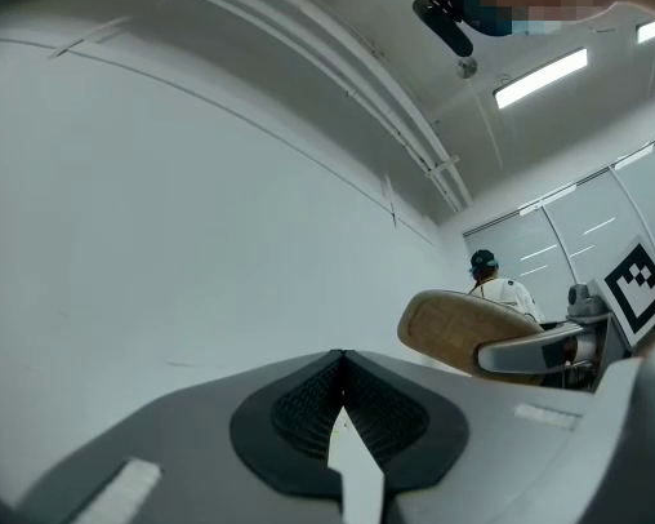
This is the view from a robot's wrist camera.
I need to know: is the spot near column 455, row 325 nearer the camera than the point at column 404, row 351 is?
yes
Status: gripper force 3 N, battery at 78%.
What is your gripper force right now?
My gripper force is 3 N.
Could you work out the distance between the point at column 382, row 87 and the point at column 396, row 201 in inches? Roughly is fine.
37 inches
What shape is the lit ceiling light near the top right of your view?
It is a long, thin rectangle.
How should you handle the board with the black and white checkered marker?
Hold it by its edges, without covering the pattern.
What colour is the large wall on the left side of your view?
The wall is white.
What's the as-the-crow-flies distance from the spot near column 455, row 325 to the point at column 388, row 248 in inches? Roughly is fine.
45 inches
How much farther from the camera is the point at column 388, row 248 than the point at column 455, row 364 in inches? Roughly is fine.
44 inches
